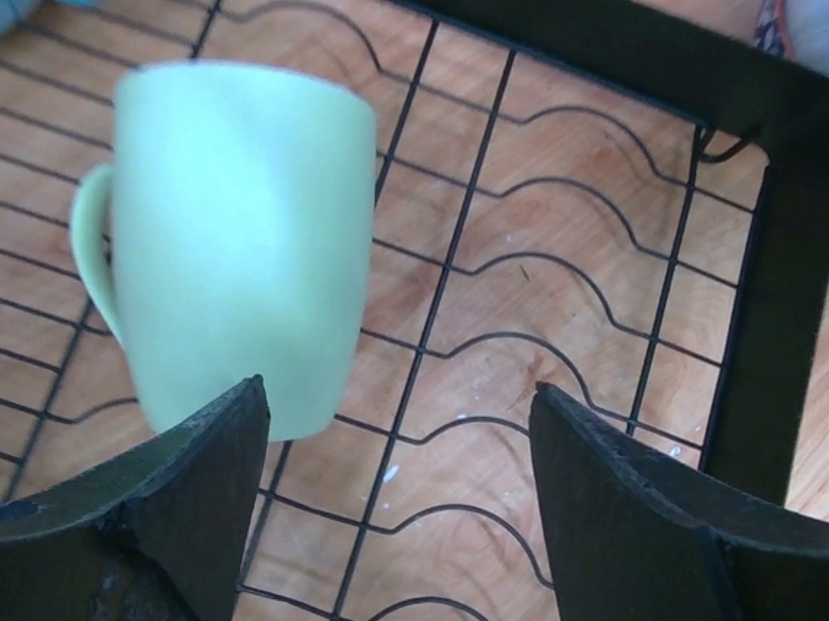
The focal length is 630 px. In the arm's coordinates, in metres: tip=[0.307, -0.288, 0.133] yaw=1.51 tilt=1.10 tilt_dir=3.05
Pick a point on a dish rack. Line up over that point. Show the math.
Dish rack: pixel (612, 178)
Going straight down, the gripper lands at: (382, 421)
Gap right in the image ≈ 0.105 m
Gap up in the image ≈ 0.112 m
Image right, in the arm's axes = (cos(yaw), sin(yaw)) = (cos(1.51), sin(1.51)) = (0.061, 0.998)
Image up, in the arm's axes = (-sin(yaw), cos(yaw)) = (-0.998, 0.061)
Move = gap right × image right + gap up × image up = 0.105 × (0.061, 0.998) + 0.112 × (-0.998, 0.061) = (-0.105, 0.112) m
Target = tip + move = (0.307, -0.288) + (-0.105, 0.112) = (0.202, -0.176) m
Length of the move = √((-0.105)² + 0.112²) = 0.154 m
Lined up before moving (within 0.02 m)? 0.154 ≥ 0.02, so no
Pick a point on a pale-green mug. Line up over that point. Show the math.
Pale-green mug: pixel (229, 196)
Going straight down, the gripper lands at: (382, 421)
Gap right in the image ≈ -0.044 m
Gap up in the image ≈ 0.052 m
Image right, in the arm's axes = (cos(yaw), sin(yaw)) = (cos(1.51), sin(1.51)) = (0.061, 0.998)
Image up, in the arm's axes = (-sin(yaw), cos(yaw)) = (-0.998, 0.061)
Move = gap right × image right + gap up × image up = -0.044 × (0.061, 0.998) + 0.052 × (-0.998, 0.061) = (-0.055, -0.041) m
Target = tip + move = (0.307, -0.288) + (-0.055, -0.041) = (0.252, -0.329) m
Length of the move = √((-0.055)² + (-0.041)²) = 0.069 m
Lined up before moving (within 0.02 m)? 0.069 ≥ 0.02, so no
